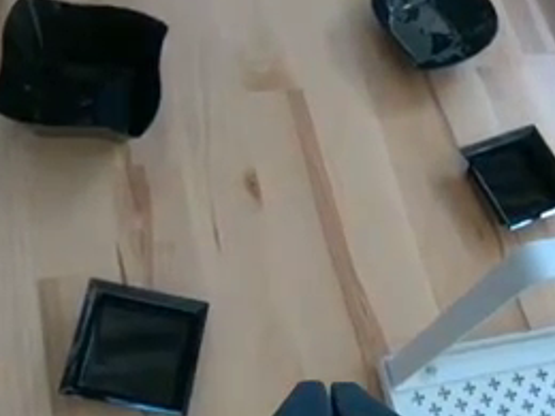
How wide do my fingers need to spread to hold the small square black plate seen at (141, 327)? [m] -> The small square black plate seen at (141, 327): about 0.061 metres.
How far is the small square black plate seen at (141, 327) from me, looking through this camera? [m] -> Maybe 0.356 metres.
